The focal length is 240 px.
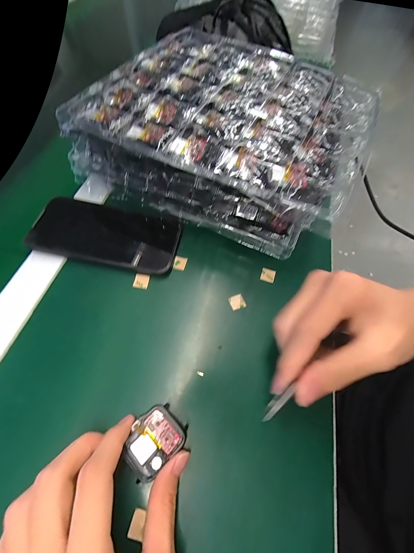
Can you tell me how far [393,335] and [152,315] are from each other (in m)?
0.23

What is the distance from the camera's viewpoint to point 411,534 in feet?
0.87

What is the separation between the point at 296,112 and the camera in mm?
270

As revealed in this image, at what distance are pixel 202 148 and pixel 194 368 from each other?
238mm

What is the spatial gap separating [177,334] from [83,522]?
0.585 ft

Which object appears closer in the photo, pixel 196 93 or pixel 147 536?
pixel 147 536

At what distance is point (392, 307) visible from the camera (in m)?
0.18

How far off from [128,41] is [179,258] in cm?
147.4

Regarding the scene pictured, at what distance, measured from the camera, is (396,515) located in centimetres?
28.0

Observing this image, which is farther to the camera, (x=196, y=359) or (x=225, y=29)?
(x=225, y=29)

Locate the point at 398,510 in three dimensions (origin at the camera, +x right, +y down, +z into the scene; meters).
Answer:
(0.223, 0.272, 0.282)

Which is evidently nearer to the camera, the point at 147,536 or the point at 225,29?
the point at 147,536

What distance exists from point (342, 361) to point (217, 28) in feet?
1.93

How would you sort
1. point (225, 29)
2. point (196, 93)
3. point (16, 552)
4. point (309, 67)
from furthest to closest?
point (225, 29)
point (309, 67)
point (196, 93)
point (16, 552)

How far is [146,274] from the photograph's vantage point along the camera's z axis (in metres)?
0.27

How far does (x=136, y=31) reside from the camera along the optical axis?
3.641 feet

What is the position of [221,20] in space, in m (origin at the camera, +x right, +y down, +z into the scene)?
(0.026, -0.455, 0.431)

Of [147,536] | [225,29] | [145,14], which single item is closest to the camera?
[147,536]

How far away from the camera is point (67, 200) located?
299mm

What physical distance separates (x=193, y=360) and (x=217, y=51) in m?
0.42

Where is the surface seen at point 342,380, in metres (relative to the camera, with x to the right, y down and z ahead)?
(0.094, 0.072, 0.168)

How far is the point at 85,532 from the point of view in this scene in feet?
0.42

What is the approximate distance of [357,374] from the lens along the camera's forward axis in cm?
16.8
